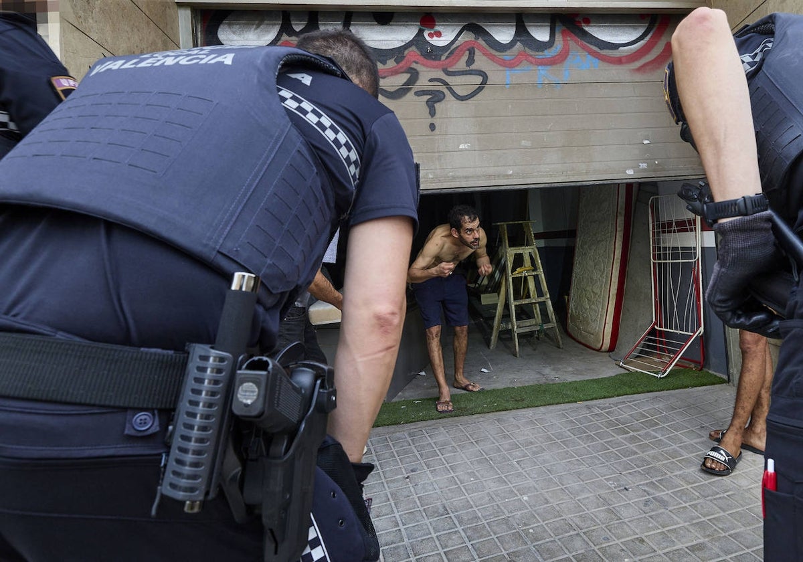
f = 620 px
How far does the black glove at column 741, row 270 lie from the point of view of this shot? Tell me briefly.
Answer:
I'd say 824 mm.
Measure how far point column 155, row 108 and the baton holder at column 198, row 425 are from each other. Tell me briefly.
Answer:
Straight line: 344 mm.
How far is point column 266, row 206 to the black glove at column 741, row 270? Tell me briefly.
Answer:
About 624 mm.
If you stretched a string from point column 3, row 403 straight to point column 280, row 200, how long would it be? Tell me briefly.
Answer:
I get 334 mm.
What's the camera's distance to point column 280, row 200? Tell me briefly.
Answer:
About 671 mm.
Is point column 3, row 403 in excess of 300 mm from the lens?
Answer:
yes
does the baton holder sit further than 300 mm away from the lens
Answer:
yes
